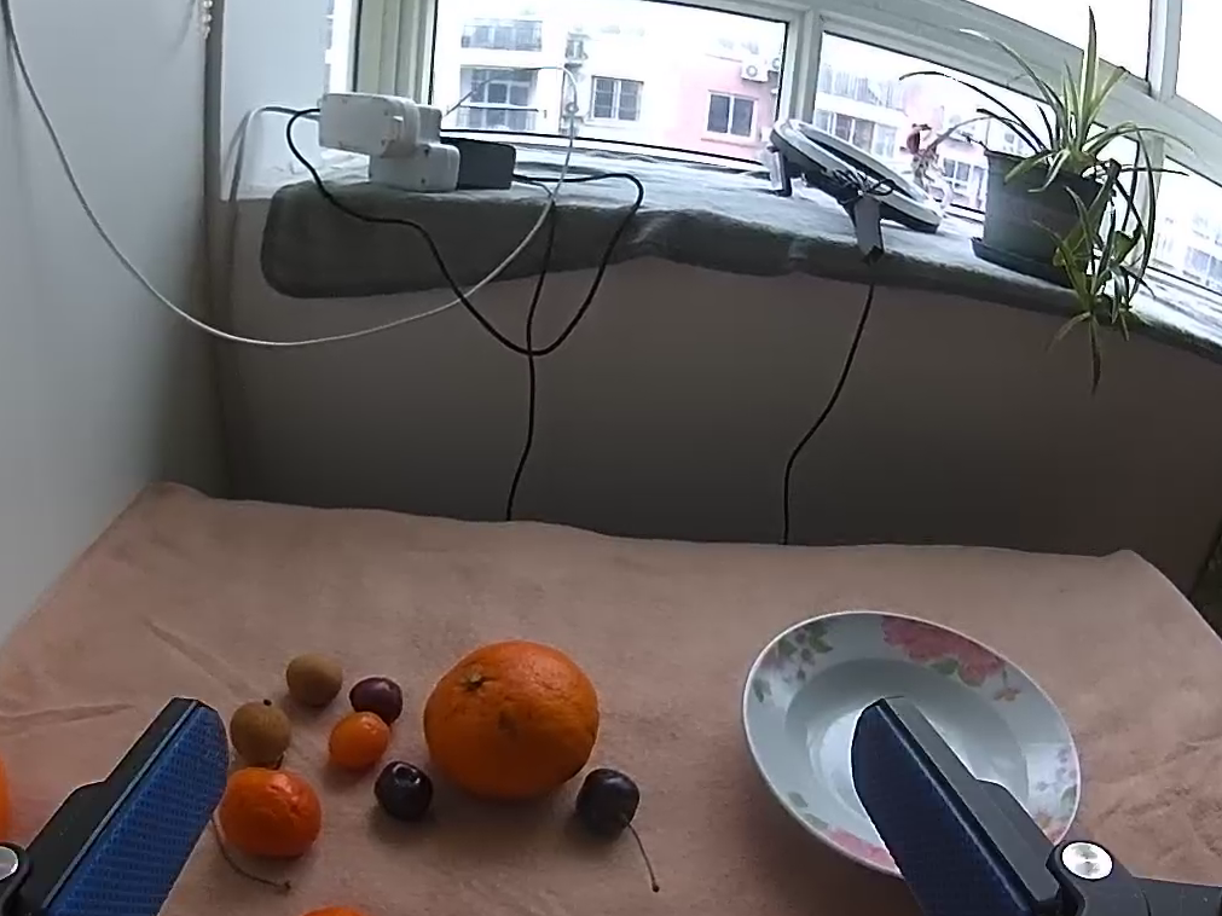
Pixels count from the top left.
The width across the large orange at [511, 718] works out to 7.1 centimetres.
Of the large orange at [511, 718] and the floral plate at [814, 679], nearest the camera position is the large orange.
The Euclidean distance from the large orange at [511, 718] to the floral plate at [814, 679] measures 16.5 centimetres.
